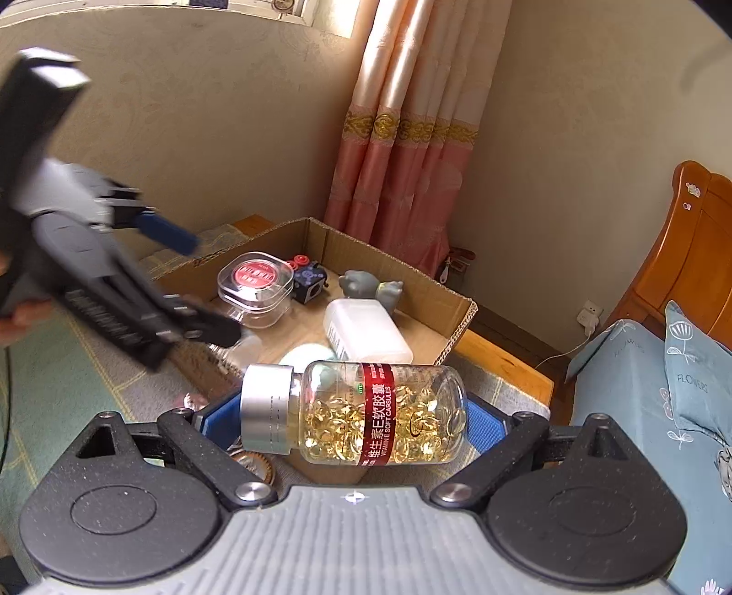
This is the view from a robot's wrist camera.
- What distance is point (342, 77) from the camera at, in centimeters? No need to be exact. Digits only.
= 58
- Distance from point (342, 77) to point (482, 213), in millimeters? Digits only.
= 808
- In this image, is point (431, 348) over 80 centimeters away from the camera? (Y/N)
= N.
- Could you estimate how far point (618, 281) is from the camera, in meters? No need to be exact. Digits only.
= 1.00
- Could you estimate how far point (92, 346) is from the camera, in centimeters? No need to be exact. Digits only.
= 29
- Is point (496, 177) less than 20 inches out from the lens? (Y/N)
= N.
